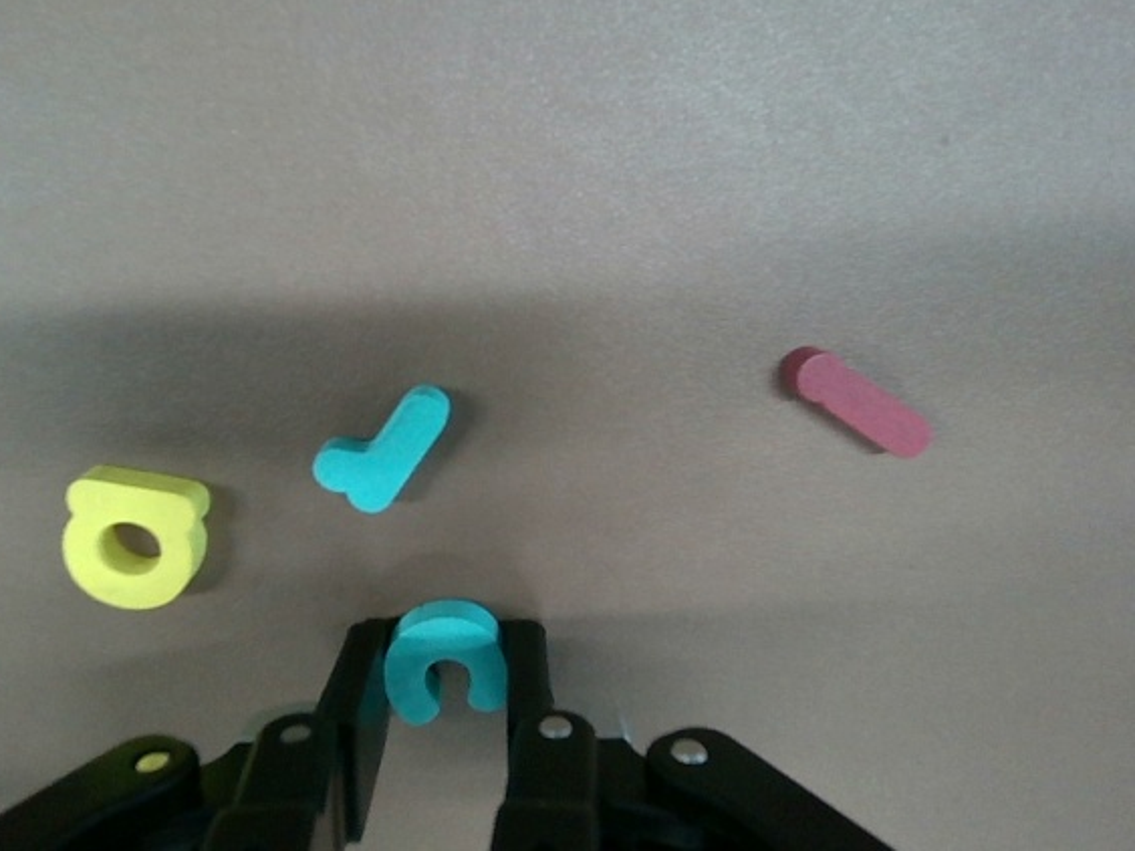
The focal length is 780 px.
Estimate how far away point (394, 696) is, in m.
0.152
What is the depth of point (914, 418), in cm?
14.3
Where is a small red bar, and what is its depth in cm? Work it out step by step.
Position in the image: (857, 402)
Endpoints: (786, 357), (924, 448)
Apparent size = sqrt((924 - 786)^2 + (448 - 357)^2) = 165 px
Physical size ≈ 3.0 cm
Distance = focal length * physical size / apparent size = 780 * 3.0 / 165 = 14.2 cm
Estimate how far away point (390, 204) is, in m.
0.141
